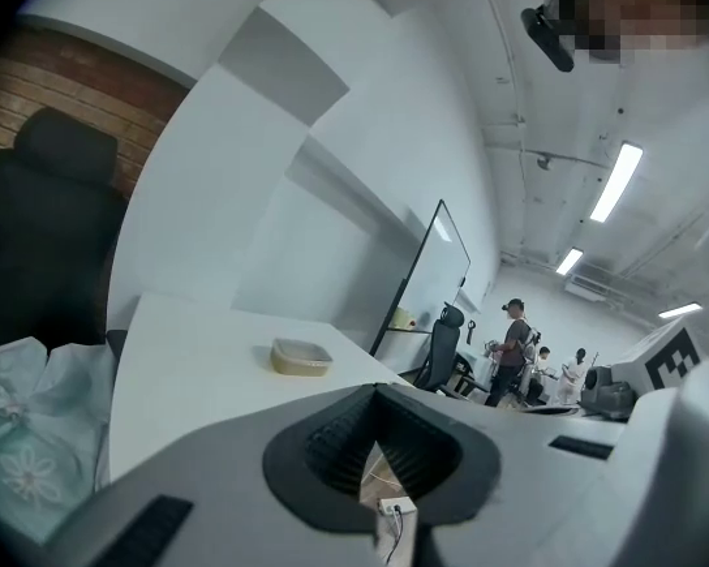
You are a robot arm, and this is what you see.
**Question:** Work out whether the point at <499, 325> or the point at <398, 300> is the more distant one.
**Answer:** Looks like the point at <499, 325>.

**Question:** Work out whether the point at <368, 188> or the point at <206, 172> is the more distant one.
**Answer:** Looks like the point at <368, 188>.

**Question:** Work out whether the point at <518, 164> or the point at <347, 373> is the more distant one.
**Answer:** Looks like the point at <518, 164>.

